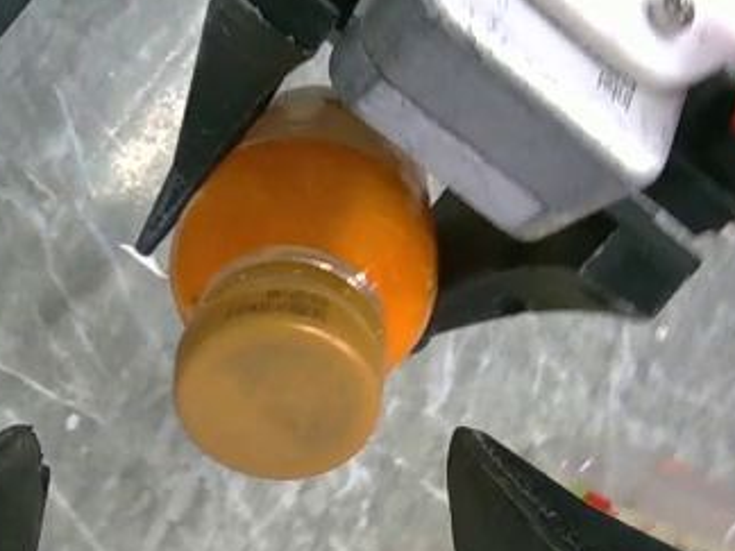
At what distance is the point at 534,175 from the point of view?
12.3 centimetres

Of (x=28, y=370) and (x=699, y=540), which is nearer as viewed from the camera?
(x=28, y=370)

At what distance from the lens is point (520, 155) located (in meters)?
0.121

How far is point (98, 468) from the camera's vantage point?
1.416ft

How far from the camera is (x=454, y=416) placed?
542 millimetres

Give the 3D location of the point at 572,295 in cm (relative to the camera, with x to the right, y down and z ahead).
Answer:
(4.3, 0.5, 19.6)

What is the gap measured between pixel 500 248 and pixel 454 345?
12.80 inches

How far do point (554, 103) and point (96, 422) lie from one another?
0.365 meters

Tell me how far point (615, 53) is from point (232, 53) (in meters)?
0.093

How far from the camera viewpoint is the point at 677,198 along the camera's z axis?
131 mm

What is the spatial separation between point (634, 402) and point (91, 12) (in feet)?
1.387

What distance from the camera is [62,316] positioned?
0.418m

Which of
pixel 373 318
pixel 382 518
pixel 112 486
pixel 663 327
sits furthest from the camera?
pixel 663 327

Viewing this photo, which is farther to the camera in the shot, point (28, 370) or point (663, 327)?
point (663, 327)

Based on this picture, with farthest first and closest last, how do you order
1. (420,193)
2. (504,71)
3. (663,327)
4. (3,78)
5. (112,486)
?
(663,327) > (112,486) > (3,78) > (420,193) > (504,71)

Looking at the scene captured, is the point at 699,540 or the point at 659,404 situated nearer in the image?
the point at 699,540

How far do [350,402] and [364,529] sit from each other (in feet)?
1.224

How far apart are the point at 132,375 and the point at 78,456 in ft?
0.159

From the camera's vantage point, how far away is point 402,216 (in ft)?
0.674

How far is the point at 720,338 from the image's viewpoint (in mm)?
655

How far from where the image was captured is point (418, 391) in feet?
1.728

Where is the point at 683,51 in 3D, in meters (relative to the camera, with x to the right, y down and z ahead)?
(0.041, -0.029, 0.123)

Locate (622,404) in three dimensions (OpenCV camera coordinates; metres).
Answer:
(0.169, 0.087, 0.612)
